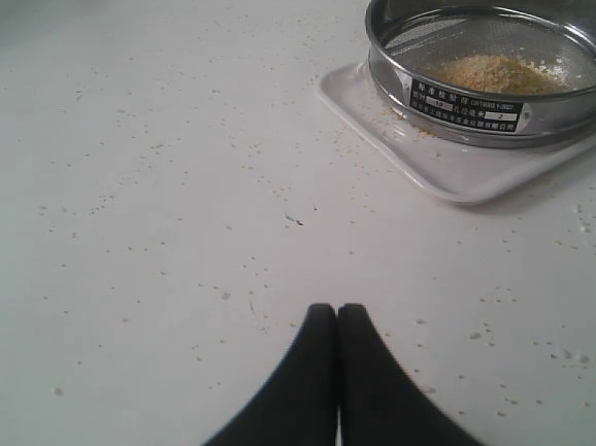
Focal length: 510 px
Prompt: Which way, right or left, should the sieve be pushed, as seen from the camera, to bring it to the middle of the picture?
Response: left

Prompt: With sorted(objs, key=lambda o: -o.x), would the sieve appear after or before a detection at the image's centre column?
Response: before

